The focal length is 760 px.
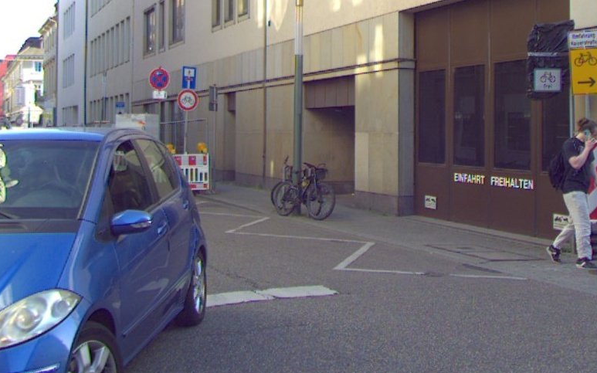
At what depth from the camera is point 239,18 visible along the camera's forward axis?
24.2 meters

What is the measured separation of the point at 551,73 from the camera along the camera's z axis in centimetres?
1072

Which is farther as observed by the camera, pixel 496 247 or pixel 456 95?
pixel 456 95

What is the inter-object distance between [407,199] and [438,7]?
153 inches

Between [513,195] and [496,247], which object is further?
[513,195]

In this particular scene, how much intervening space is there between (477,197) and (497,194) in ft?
1.75

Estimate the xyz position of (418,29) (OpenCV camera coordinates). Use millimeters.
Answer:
(2485, -3127, 15575)

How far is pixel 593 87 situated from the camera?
10.4 metres

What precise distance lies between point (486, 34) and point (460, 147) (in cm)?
375

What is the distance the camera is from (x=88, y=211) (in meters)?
3.99

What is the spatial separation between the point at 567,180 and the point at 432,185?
232 inches

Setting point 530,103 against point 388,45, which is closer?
point 530,103

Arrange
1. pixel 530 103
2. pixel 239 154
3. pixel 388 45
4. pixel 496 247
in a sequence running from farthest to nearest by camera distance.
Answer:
1. pixel 239 154
2. pixel 388 45
3. pixel 530 103
4. pixel 496 247

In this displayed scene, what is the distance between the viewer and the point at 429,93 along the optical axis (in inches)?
638

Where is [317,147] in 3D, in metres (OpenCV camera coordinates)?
(0.49, -1.01, 20.46)

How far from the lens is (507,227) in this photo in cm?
1308

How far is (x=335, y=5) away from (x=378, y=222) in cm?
647

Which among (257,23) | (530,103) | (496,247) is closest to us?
(496,247)

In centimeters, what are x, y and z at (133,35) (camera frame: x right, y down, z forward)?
(-849, -744, 3857)

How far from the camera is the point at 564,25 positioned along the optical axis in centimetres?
1049

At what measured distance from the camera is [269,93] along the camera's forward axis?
2189cm

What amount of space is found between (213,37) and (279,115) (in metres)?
6.60

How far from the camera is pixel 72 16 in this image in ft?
197
